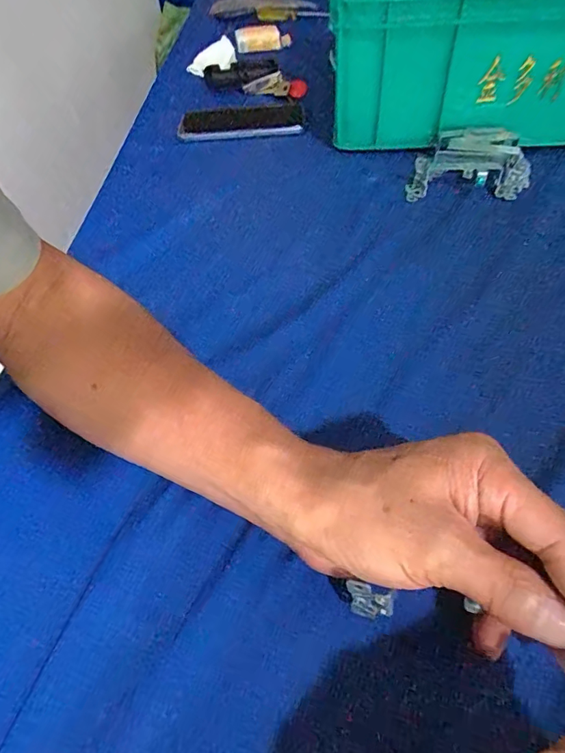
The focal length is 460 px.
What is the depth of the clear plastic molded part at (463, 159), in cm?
48.0
